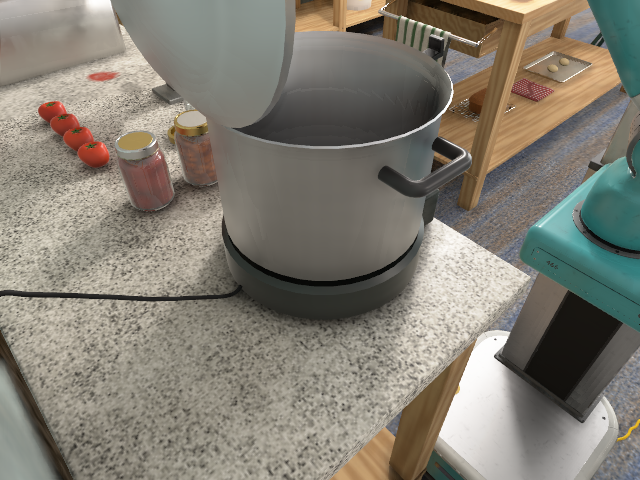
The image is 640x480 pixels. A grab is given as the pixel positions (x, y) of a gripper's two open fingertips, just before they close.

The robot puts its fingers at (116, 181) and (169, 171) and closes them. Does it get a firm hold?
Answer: No

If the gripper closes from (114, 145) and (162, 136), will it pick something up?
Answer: No

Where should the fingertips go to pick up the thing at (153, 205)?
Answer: [[113, 163], [167, 151]]

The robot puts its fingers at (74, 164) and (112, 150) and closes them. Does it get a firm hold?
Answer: Yes

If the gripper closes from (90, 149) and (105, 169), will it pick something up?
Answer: Yes

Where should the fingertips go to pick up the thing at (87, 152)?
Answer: [[75, 165], [115, 154]]

